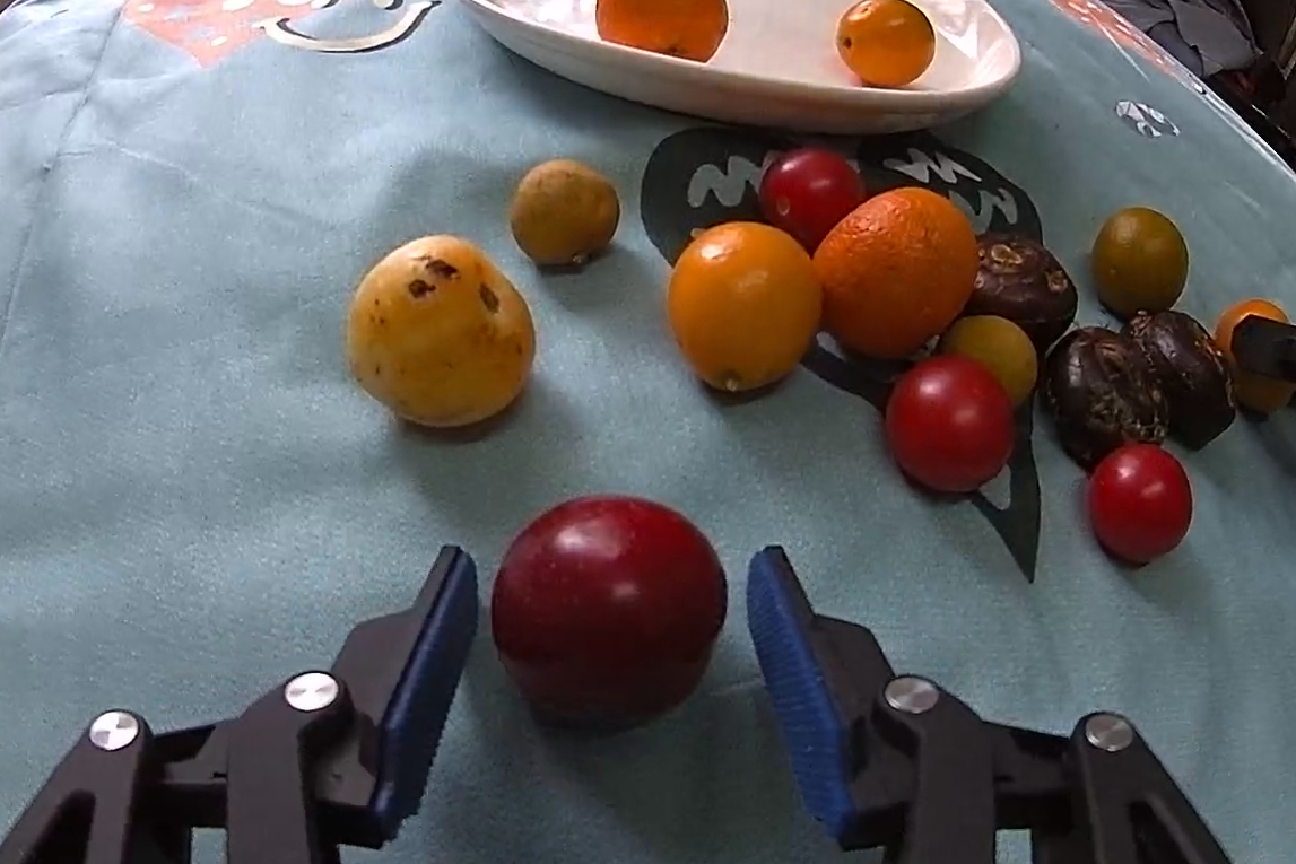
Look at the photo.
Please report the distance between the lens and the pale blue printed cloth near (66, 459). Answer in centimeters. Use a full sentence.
The z-distance from the camera to the pale blue printed cloth near (66, 459) is 12.8 cm.

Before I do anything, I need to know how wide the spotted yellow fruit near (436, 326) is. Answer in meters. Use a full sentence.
Measured across, the spotted yellow fruit near (436, 326) comes to 0.039 m.

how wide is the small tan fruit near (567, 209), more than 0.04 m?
Nope

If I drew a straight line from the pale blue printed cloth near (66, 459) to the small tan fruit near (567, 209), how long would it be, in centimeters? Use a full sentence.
Taking depth into account, the pale blue printed cloth near (66, 459) and the small tan fruit near (567, 209) are 14.0 cm apart.

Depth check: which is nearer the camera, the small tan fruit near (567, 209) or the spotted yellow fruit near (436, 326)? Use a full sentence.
Of the small tan fruit near (567, 209) and the spotted yellow fruit near (436, 326), the camera is closer to the spotted yellow fruit.

